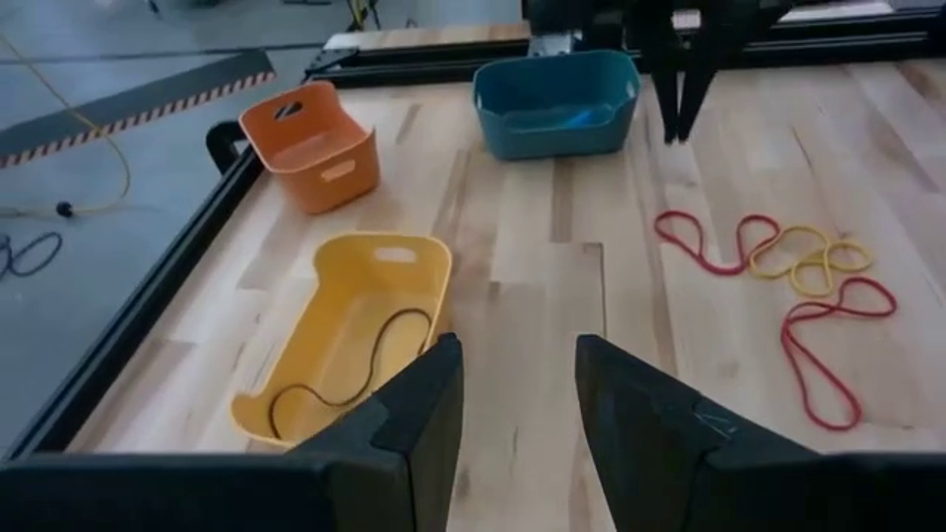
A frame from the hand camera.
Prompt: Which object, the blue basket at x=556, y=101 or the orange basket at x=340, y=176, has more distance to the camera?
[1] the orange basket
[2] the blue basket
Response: [2] the blue basket

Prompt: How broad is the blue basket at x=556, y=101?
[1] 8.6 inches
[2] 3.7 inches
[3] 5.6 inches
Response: [3] 5.6 inches

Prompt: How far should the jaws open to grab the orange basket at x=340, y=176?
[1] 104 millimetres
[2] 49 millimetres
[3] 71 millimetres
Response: [1] 104 millimetres

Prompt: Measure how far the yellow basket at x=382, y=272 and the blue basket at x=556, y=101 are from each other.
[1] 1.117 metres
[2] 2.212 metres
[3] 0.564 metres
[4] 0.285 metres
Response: [4] 0.285 metres

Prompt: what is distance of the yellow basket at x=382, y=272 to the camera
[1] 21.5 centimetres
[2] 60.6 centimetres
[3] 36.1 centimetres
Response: [3] 36.1 centimetres

